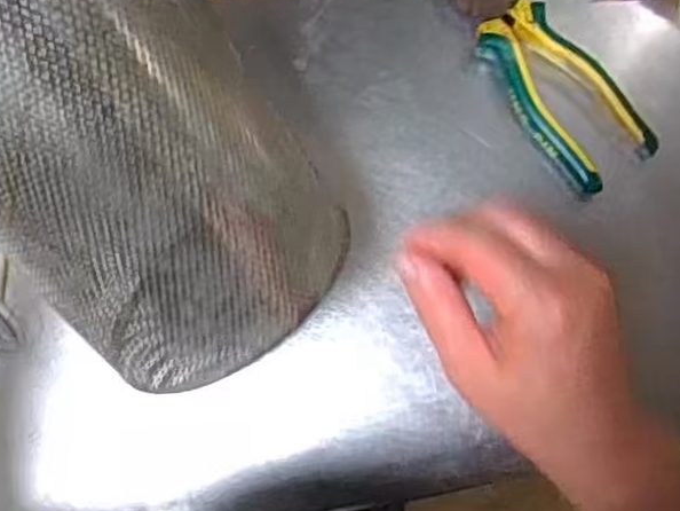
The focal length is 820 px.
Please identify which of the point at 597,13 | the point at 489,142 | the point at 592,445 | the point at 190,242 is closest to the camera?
the point at 592,445

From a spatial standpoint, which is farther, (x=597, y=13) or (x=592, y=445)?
(x=597, y=13)

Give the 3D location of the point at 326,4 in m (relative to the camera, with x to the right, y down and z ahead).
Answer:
(-0.010, -0.183, 0.603)

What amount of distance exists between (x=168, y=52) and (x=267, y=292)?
0.121 m

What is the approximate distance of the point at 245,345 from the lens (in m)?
0.399

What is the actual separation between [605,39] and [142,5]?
1.619 feet

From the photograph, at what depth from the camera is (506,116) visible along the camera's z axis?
1.908 ft

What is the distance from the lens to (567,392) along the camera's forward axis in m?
0.327

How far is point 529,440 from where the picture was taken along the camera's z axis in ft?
1.124

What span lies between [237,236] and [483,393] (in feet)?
0.436

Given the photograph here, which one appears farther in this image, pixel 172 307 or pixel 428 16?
pixel 428 16

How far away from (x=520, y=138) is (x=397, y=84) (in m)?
0.094

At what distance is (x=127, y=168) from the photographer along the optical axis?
0.368 metres

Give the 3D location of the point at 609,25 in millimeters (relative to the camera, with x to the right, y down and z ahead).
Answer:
(225, -192, 717)

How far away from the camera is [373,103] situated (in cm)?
59.4

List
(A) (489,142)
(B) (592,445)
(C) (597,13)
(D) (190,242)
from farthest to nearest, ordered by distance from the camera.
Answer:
(C) (597,13), (A) (489,142), (D) (190,242), (B) (592,445)

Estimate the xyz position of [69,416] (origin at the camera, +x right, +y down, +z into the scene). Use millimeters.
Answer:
(-230, 137, 680)

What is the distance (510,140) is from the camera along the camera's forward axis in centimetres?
57.9

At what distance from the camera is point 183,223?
37.7 cm

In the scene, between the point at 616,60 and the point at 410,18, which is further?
the point at 616,60

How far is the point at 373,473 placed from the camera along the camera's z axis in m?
0.565

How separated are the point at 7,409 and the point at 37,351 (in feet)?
0.144

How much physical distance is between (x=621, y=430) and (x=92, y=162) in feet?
0.824
